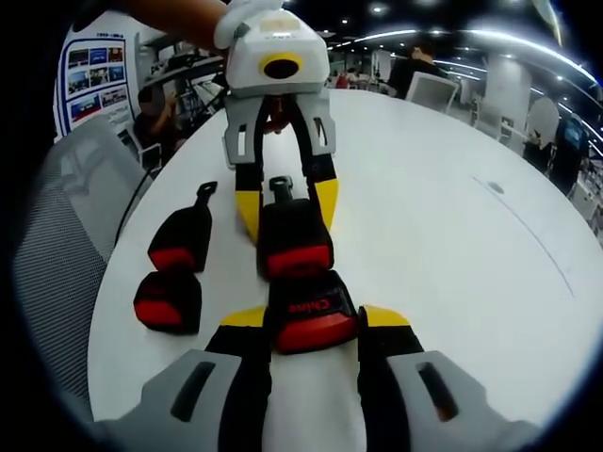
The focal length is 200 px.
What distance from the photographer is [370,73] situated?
4155 millimetres

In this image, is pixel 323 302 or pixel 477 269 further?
pixel 477 269

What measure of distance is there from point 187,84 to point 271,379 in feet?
11.36

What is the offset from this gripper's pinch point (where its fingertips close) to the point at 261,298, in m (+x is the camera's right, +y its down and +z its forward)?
(-0.037, -0.008, 0.007)

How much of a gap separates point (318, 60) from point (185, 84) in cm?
330.4

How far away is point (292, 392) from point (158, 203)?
289mm

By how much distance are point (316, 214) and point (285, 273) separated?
2.06 inches

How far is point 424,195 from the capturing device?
223 mm

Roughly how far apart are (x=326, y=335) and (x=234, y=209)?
0.550 ft

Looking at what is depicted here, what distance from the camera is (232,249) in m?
0.17

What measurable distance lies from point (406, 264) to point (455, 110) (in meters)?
5.04

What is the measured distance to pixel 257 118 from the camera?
14.4 centimetres

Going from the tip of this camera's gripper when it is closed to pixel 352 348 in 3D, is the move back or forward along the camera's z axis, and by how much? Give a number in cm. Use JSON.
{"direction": "back", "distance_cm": 2.2}

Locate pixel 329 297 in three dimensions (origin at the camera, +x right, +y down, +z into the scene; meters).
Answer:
(0.012, 0.043, 0.110)

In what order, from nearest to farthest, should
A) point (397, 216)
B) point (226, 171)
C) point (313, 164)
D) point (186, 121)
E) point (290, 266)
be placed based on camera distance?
point (290, 266) → point (313, 164) → point (397, 216) → point (226, 171) → point (186, 121)

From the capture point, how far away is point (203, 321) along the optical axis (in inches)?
4.58

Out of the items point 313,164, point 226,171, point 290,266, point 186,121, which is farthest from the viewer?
point 186,121

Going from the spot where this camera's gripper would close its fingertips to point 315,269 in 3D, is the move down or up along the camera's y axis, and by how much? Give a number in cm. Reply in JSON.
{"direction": "up", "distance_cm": 3.1}

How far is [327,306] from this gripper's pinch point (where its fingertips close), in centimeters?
2.7

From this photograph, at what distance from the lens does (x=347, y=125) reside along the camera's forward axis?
45.1 centimetres

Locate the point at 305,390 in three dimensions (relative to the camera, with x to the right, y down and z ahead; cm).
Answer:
(-0.1, 9.6, 8.5)

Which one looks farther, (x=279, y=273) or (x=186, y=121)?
(x=186, y=121)

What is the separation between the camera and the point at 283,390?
0.09 metres

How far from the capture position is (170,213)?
0.21m

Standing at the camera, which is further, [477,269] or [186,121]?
[186,121]

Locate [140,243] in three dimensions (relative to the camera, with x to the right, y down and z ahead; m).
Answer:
(-0.199, 0.024, 0.175)

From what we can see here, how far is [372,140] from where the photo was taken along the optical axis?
1.209ft
